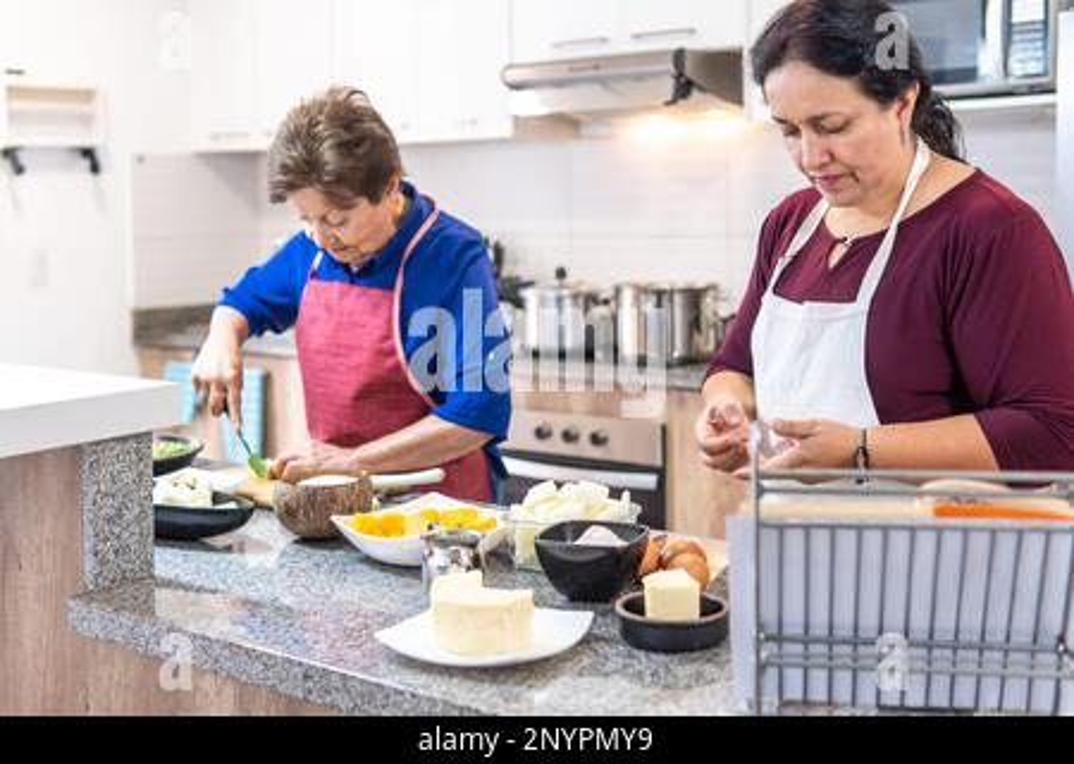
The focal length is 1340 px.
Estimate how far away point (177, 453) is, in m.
2.40
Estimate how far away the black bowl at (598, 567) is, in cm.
171.5
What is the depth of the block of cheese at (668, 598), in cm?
157.5
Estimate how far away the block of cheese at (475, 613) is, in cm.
150.1
